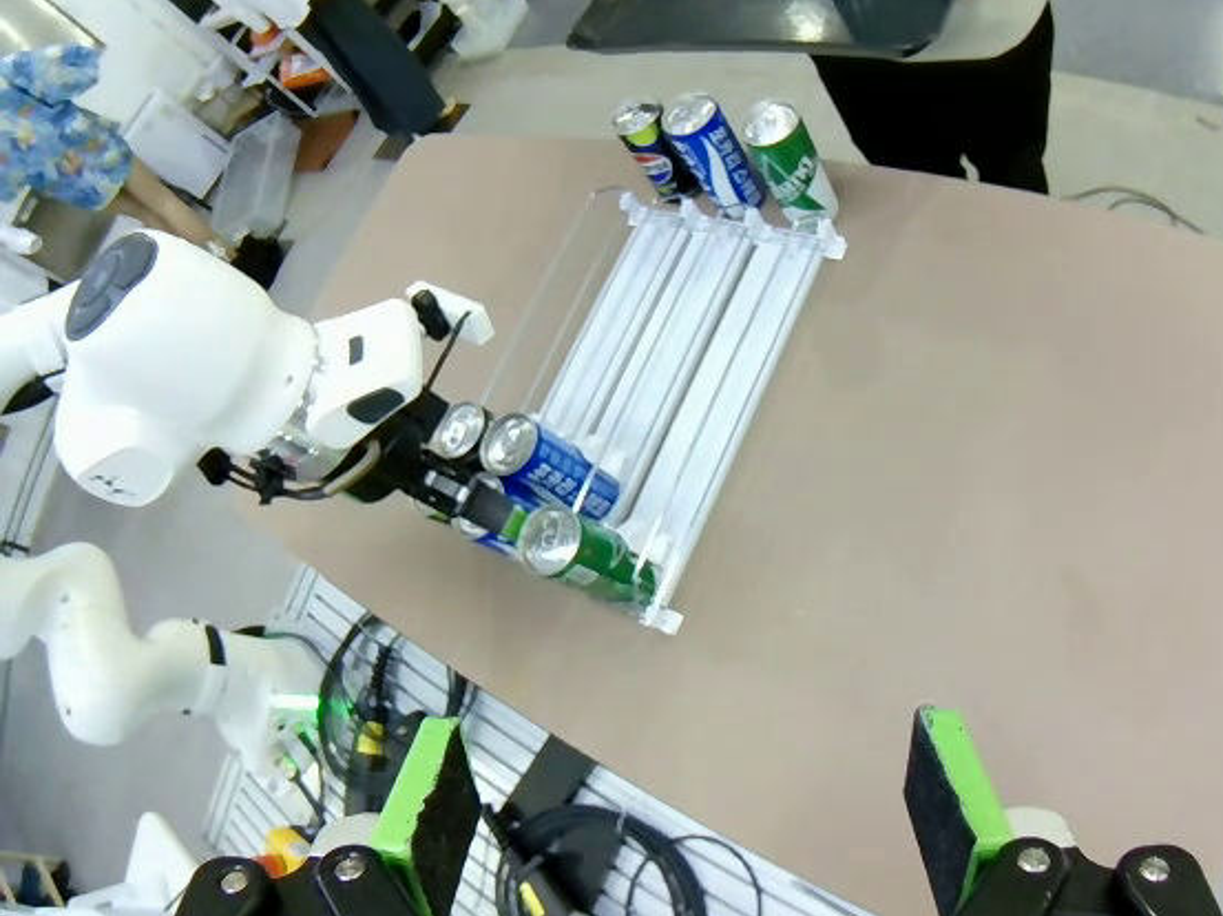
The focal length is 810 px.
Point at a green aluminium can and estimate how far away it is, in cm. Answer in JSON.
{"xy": [567, 547], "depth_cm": 54.7}
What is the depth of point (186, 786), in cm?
209.6
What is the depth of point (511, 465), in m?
0.589
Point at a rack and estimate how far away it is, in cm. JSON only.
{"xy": [655, 348], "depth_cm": 74.4}
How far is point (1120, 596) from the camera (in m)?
0.523
